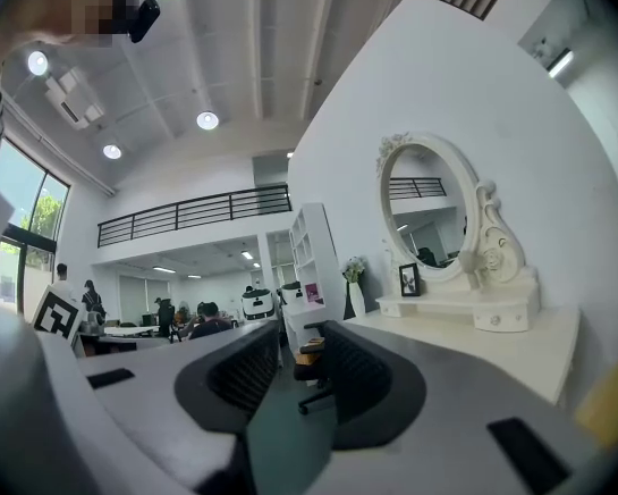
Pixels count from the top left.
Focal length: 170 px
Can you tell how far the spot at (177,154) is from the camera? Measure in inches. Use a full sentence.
Seen from the camera, the spot at (177,154) lies at a depth of 161.5 inches.
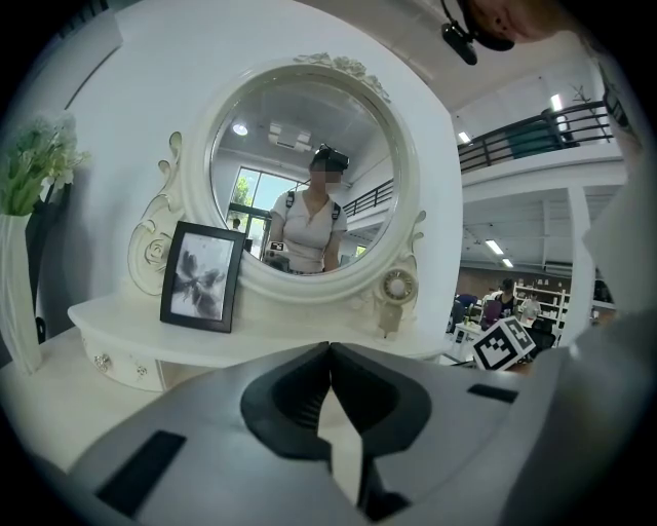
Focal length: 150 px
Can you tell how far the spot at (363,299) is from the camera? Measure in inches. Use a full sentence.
Seen from the camera, the spot at (363,299) lies at a depth of 13.0 inches.
